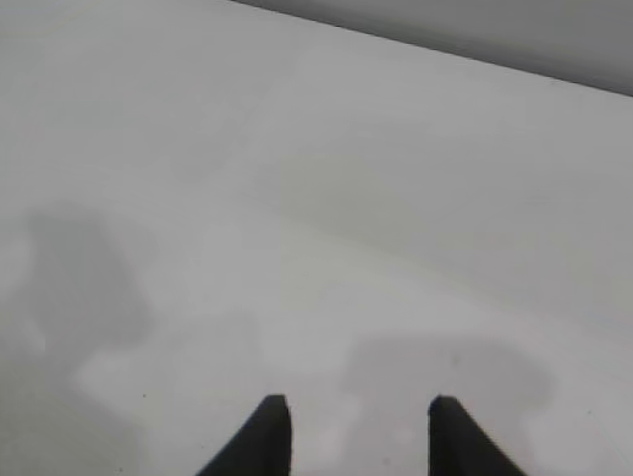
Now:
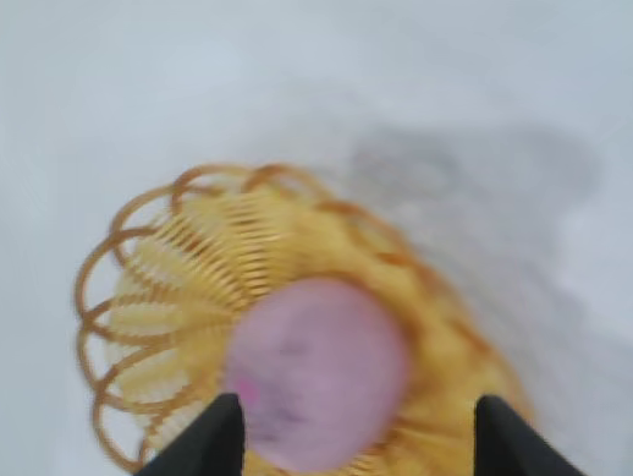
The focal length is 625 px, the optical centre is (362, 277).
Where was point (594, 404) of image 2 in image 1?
out of view
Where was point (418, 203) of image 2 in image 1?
out of view
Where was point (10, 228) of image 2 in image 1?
out of view
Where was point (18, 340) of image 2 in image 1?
out of view
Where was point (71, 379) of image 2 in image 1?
out of view
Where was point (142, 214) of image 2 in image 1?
out of view
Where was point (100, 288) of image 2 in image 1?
out of view
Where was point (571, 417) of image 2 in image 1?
out of view
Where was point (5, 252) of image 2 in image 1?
out of view
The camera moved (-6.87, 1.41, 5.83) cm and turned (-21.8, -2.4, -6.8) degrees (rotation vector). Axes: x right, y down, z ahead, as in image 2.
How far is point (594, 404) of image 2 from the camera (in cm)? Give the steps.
Match in image 1: out of view, so can't triangulate
Estimated depth ≈ 23.2 cm
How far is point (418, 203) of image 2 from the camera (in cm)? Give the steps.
Match in image 1: out of view, so can't triangulate
Estimated depth ≈ 23.9 cm
